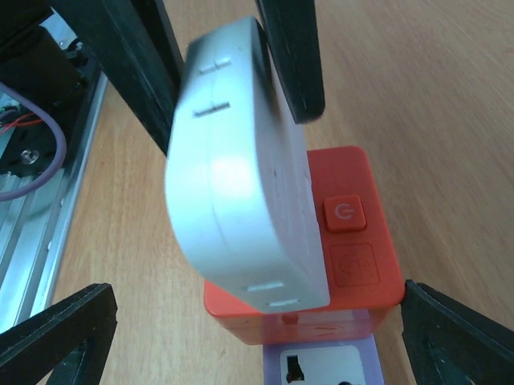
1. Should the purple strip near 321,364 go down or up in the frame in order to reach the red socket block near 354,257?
up
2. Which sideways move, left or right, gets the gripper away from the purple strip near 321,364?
left
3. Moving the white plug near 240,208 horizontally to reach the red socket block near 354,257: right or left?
right
